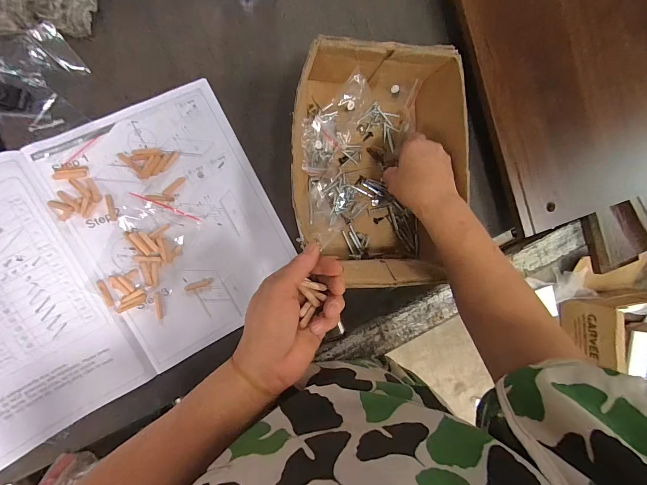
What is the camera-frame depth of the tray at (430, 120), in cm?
39.6
